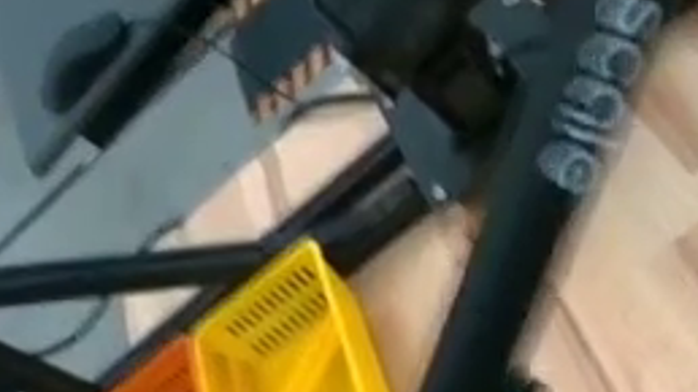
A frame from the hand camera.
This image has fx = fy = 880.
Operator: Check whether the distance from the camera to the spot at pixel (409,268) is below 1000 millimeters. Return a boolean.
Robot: True
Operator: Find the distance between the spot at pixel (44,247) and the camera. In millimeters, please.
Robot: 2822 millimeters.
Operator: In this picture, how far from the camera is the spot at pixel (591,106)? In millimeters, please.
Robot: 82 millimeters.
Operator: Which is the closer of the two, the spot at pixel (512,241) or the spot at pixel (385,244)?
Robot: The spot at pixel (512,241).
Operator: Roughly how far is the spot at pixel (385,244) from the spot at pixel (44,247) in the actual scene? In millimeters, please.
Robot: 2444 millimeters.
